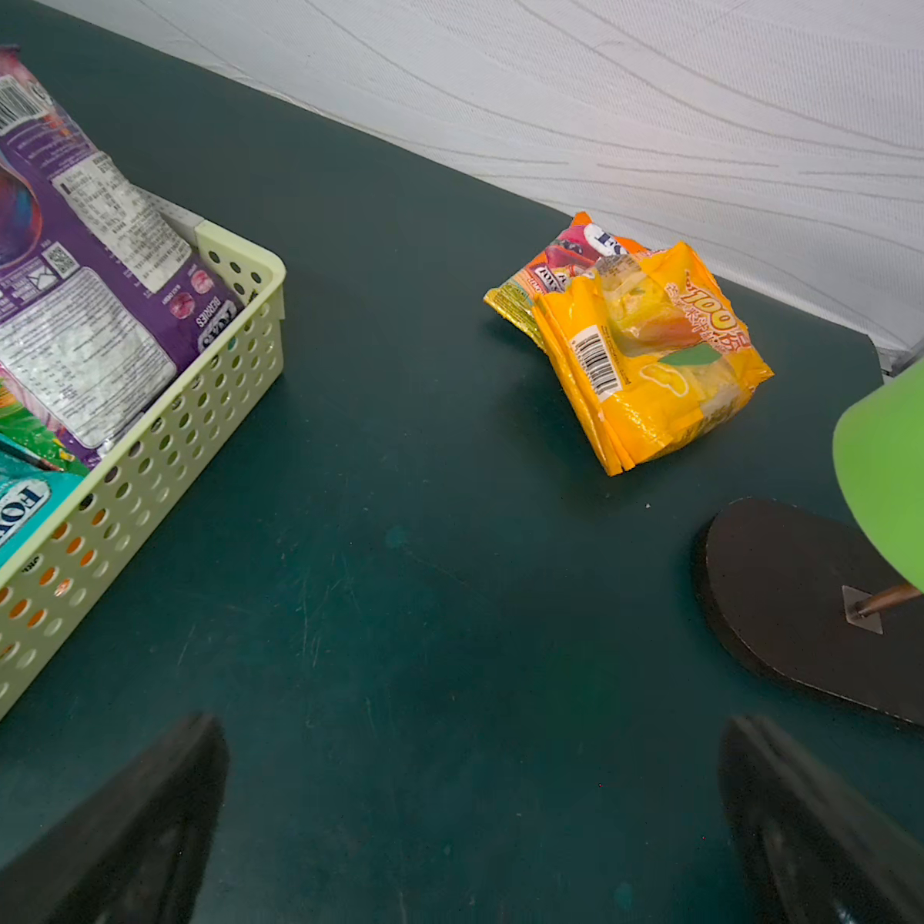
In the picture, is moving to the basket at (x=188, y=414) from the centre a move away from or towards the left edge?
towards
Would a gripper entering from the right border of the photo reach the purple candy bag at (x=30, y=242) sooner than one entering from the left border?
no
